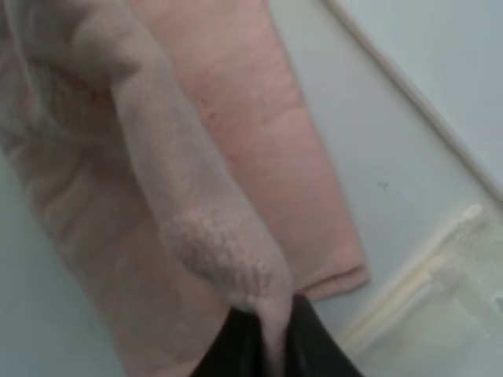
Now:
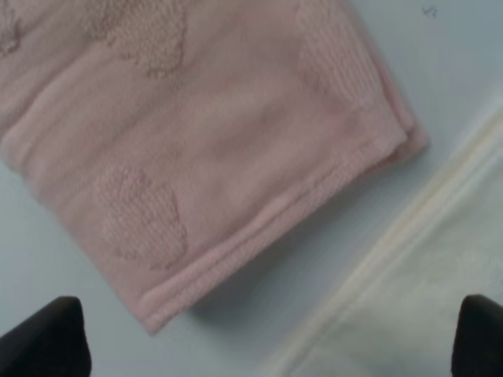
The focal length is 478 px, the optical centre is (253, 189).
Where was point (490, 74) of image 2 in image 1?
[414, 234]
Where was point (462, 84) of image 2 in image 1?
[395, 238]
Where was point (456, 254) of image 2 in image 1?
[376, 366]
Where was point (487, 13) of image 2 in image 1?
[417, 193]
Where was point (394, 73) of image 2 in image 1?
[352, 220]
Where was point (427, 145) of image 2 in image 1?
[366, 277]
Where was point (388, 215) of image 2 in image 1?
[332, 327]
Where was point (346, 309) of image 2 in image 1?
out of view
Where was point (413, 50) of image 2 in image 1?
[366, 207]
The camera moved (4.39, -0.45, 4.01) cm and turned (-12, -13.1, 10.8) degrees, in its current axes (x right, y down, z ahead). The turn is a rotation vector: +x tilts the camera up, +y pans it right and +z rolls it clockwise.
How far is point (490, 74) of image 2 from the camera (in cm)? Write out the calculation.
In image 1: (414, 234)
Lens distortion: small
Corrected for the turn = (414, 234) rotated by (12, 13.1, -10.8) degrees = (547, 87)
Parallax in x = 547 − 490 = 57 px
Pixels from centre = 547 − 253 = 294 px
Depth = (focal length × move right − pixels from centre × move ahead) ÷ parallax = (478 × 4.39 − 294 × 4.01) ÷ 57 = (2098.42 − 1178.94) ÷ 57 = 919.48 ÷ 57 = 16.1 cm
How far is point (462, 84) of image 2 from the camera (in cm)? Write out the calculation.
In image 1: (395, 238)
Lens distortion: small
Corrected for the turn = (395, 238) rotated by (12, 13.1, -10.8) degrees = (524, 96)
Parallax in x = 524 − 462 = 62 px
Pixels from centre = 524 − 253 = 271 px
Depth = (focal length × move right − pixels from centre × move ahead) ÷ parallax = (478 × 4.39 − 271 × 4.01) ÷ 62 = (2098.42 − 1086.71) ÷ 62 = 1011.71 ÷ 62 = 16.3 cm
